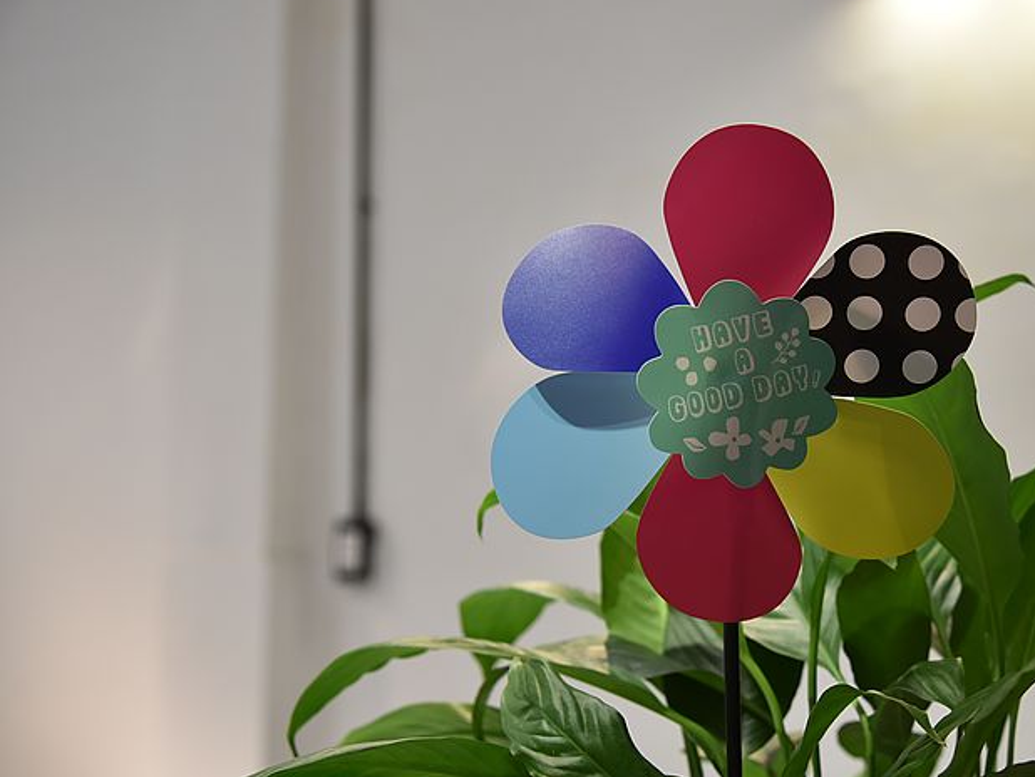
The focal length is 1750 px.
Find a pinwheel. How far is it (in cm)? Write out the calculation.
Position in the image: (732, 382)
Opposite edges: (592, 533), (888, 231)
Size in the image = sqrt((888 - 592)**2 + (533 - 231)**2) = 423 px
True size ~ 17.8 cm
Depth = focal length * true size / size in the image = 1750 * 17.8 / 423 = 73.6 cm
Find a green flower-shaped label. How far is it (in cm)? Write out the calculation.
Position in the image: (737, 384)
Opposite edges: (724, 282), (751, 486)
Size in the image = sqrt((751 - 724)**2 + (486 - 282)**2) = 206 px
True size ~ 8.5 cm
Depth = focal length * true size / size in the image = 1750 * 8.5 / 206 = 72.2 cm
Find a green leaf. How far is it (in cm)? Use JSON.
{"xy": [354, 774], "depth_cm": 73.0}
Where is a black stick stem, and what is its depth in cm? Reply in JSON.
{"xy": [732, 734], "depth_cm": 74.5}
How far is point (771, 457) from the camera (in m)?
0.726
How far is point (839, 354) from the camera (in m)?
0.737
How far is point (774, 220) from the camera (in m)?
0.746
